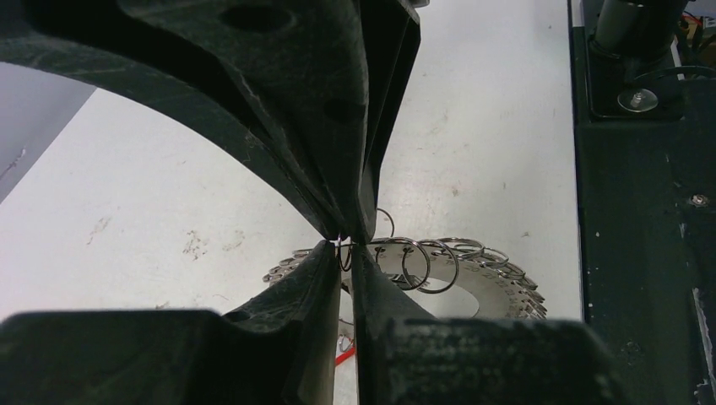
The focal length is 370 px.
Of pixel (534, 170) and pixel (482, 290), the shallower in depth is pixel (482, 290).
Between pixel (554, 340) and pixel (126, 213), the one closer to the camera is pixel (554, 340).
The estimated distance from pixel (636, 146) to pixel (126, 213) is 527 millimeters.
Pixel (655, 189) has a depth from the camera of 286 millimeters.
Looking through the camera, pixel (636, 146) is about 309 millimeters away.
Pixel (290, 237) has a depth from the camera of 350 millimeters.
